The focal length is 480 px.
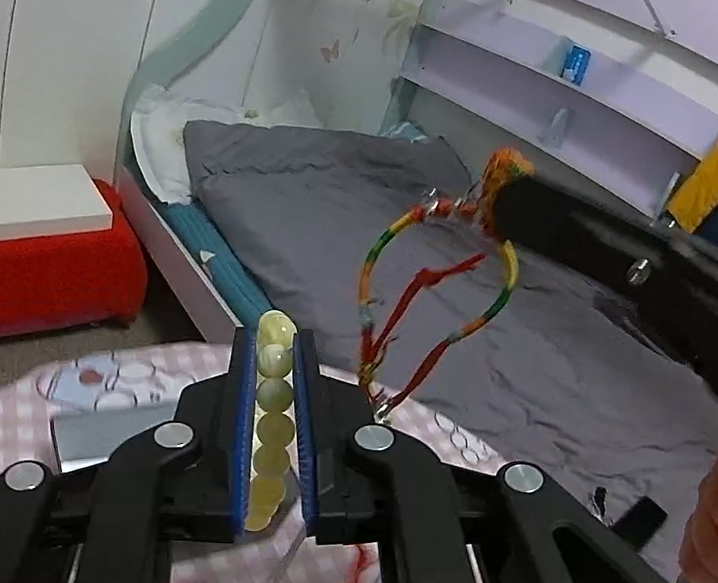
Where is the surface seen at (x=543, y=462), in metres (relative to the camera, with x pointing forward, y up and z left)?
(0.784, -0.308, -0.335)

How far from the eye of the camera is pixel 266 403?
0.115m

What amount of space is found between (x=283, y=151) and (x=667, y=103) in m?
1.249

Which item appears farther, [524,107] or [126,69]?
[524,107]

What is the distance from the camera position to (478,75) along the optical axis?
66.60 inches

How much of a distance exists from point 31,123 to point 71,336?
2.008 feet

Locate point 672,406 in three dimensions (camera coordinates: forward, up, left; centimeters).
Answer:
(100.4, -30.8, -78.6)

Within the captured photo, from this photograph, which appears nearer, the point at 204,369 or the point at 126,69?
the point at 204,369

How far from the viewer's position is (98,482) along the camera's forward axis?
0.212ft

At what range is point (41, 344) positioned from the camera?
111.3cm

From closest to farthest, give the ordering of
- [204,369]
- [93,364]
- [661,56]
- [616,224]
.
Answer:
[616,224] → [93,364] → [204,369] → [661,56]

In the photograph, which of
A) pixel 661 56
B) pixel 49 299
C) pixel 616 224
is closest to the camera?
pixel 616 224

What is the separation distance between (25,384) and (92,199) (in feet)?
3.080

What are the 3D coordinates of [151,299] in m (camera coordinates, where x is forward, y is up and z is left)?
(1.431, -0.036, 0.646)

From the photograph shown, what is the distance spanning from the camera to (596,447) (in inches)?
33.08

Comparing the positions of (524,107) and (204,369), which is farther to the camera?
(524,107)

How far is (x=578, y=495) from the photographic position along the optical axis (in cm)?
74.5

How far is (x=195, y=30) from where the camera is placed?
1191 mm

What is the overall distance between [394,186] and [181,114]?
67.5 cm

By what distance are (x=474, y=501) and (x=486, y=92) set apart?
6.042ft

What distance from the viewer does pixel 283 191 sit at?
121.0cm

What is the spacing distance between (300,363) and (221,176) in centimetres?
113.2

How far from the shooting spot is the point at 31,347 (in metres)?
1.085
